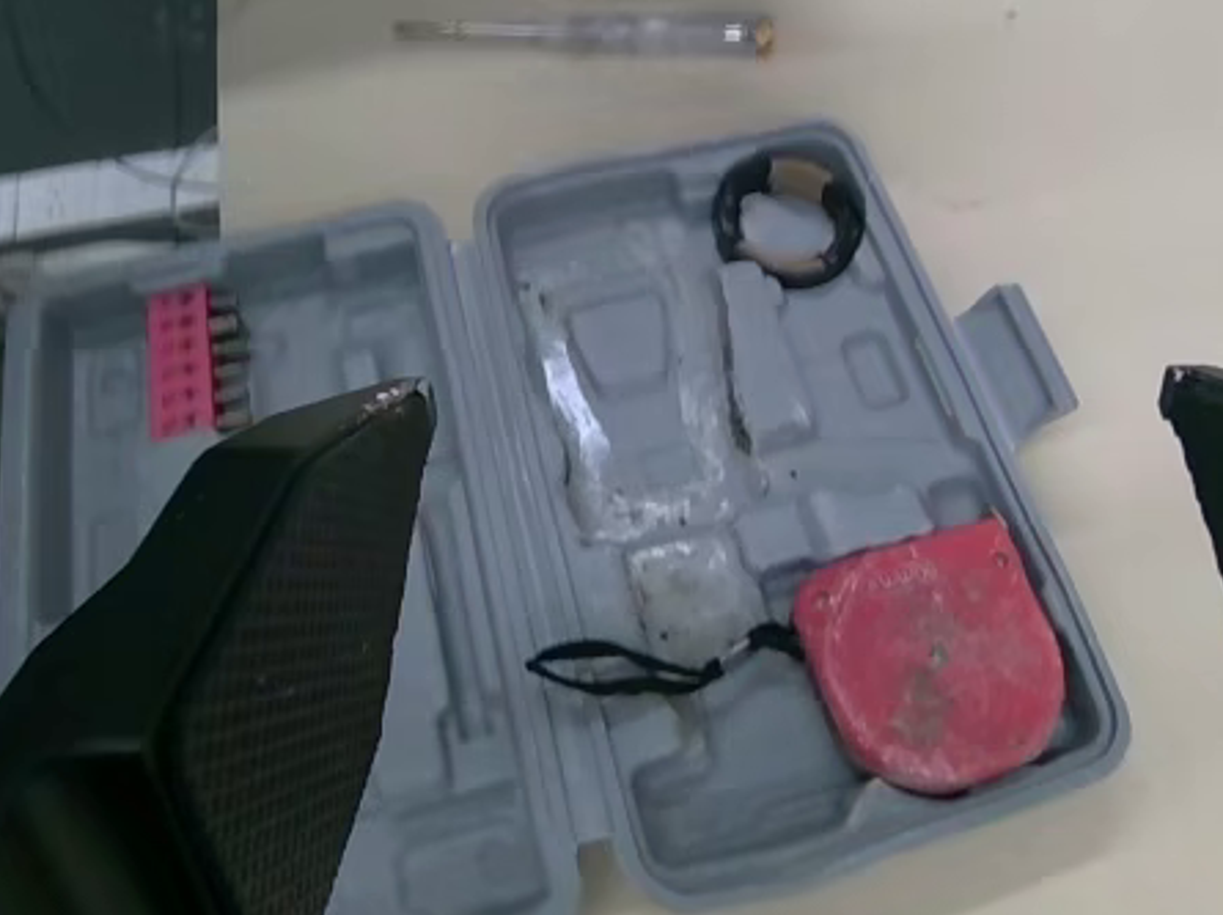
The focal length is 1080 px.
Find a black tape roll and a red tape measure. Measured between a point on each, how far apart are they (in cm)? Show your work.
Black tape roll: pixel (724, 221), depth ≈ 32.5 cm
Red tape measure: pixel (924, 649), depth ≈ 26.0 cm
Gap in the image plane ≈ 11.8 cm
Depth gap = 32.5 − 26.0 = 6.5 cm
Distance = √(gap in the image plane² + depth gap²) = √(11.8² + 6.5²) = 13.5 cm
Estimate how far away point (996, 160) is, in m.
0.354
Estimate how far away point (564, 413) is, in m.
0.297
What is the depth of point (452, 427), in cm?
29.1
